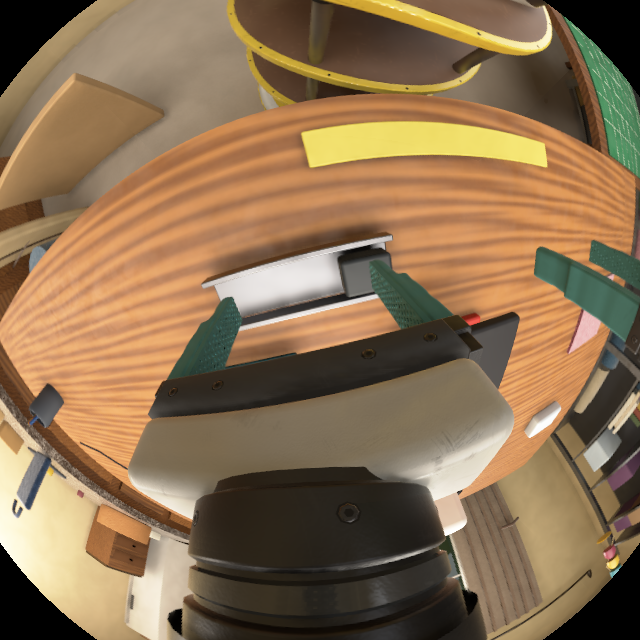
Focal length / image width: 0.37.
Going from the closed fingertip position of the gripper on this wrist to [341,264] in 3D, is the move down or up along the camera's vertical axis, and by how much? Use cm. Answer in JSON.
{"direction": "up", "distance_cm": 3.8}

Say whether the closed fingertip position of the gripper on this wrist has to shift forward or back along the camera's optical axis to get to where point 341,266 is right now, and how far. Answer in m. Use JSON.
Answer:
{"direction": "forward", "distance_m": 0.069}

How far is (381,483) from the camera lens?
0.034 meters

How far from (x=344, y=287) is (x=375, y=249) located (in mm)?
60

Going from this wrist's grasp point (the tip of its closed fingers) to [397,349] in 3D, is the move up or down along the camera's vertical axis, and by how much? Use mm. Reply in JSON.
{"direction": "down", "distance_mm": 31}

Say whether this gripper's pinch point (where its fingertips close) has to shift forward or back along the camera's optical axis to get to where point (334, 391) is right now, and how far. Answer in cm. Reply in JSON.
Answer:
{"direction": "back", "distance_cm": 12.2}

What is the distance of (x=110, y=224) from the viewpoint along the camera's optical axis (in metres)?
0.241

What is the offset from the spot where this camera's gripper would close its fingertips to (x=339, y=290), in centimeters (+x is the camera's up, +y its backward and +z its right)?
(1.8, -13.3, 4.0)

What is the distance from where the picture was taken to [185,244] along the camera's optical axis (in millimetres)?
277

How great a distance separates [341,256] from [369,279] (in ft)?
0.142

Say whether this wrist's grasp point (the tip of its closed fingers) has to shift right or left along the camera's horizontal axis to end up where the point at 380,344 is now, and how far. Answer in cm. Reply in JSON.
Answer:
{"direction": "right", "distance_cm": 3.3}

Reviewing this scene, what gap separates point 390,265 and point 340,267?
0.057m

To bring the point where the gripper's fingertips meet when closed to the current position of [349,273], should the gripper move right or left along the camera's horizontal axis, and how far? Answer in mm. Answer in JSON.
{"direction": "right", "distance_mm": 47}

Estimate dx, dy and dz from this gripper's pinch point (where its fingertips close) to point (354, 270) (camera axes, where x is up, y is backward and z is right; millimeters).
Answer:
(32, -70, 52)

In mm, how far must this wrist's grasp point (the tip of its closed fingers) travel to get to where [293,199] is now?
152

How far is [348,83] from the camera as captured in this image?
0.861 ft

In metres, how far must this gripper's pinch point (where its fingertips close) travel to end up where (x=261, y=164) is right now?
0.186

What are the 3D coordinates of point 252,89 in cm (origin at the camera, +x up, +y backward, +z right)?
(103.3, -65.8, -30.2)

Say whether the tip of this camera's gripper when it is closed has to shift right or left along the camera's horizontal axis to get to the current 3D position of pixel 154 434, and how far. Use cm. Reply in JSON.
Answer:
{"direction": "left", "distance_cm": 3.8}

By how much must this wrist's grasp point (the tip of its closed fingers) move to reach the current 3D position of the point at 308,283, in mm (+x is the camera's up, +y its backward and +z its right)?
(26, -125, -1)
